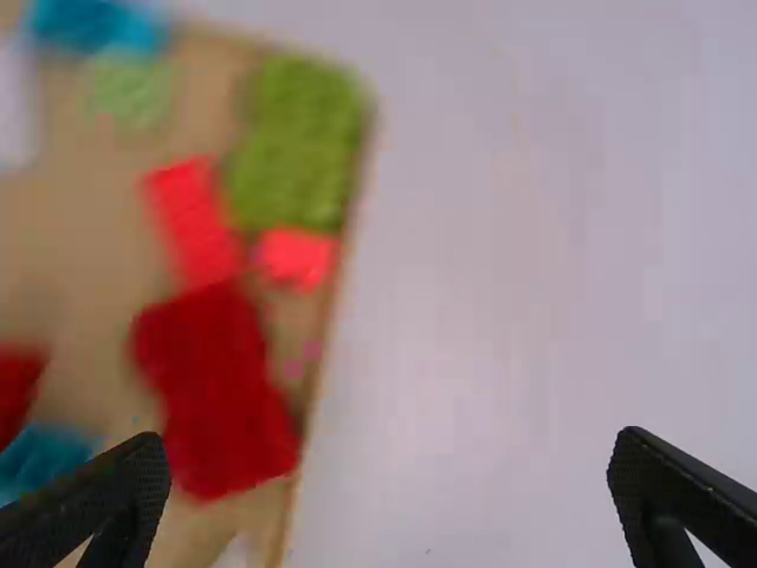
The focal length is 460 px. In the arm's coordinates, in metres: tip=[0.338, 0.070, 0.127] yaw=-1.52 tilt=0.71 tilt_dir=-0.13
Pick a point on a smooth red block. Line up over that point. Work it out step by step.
Smooth red block: at (198, 346)
Going straight down, the gripper lands at: (343, 423)
Error right in the image: about -0.071 m
Error up in the image: about 0.037 m
Image right, in the arm's axes = (cos(yaw), sin(yaw)) = (cos(-1.52), sin(-1.52)) = (0.051, -0.999)
Image up, in the arm's axes = (-sin(yaw), cos(yaw)) = (0.999, 0.051)
Move = error right * image right + error up * image up = -0.071 * (0.051, -0.999) + 0.037 * (0.999, 0.051) = (0.033, 0.073) m
Goal = tip + move = (0.338, 0.070) + (0.033, 0.073) = (0.371, 0.143) m
Distance to move = sqrt(0.033^2 + 0.073^2) = 0.080 m
Already lined up (within 0.02 m)? 0.080 >= 0.02, so no
